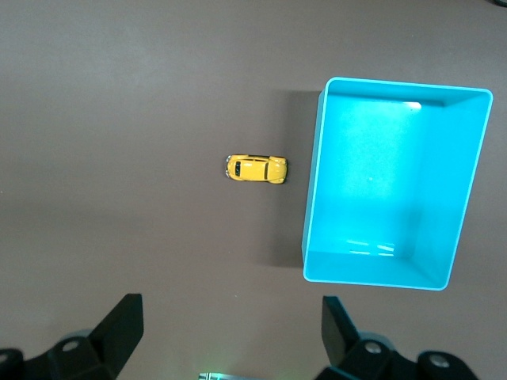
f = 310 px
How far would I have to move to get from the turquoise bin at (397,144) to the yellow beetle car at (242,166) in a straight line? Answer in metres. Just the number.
0.282

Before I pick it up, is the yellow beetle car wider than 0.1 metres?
No.

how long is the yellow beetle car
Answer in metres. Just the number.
0.107

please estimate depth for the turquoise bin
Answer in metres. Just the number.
0.548

